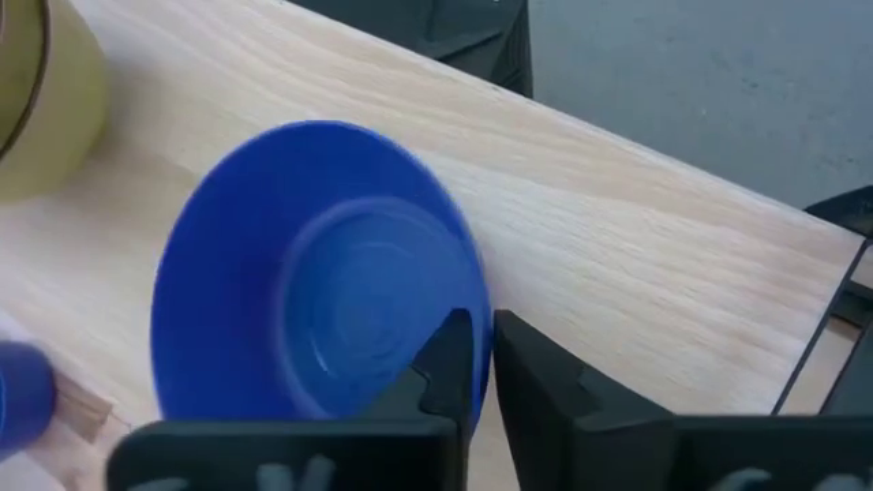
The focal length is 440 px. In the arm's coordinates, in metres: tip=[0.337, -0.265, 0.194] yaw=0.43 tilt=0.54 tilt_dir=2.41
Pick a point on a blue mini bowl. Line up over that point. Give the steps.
Blue mini bowl: at (319, 270)
Going straight down, the gripper lands at: (502, 318)
Gap right in the picture ≈ -0.058 m
Gap up in the picture ≈ 0.017 m
Picture right, in the arm's axes = (cos(yaw), sin(yaw)) = (cos(0.43), sin(0.43)) = (0.909, 0.417)
Picture up, in the arm's axes = (-sin(yaw), cos(yaw)) = (-0.417, 0.909)
Move = gap right · picture right + gap up · picture up = -0.058 · (0.909, 0.417) + 0.017 · (-0.417, 0.909) = (-0.060, -0.009) m
Goal = tip + move = (0.337, -0.265) + (-0.060, -0.009) = (0.277, -0.274) m
Length of the move = √((-0.060)² + (-0.009)²) = 0.061 m
Lined up before moving (within 0.02 m)? 0.061 ≥ 0.02, so no
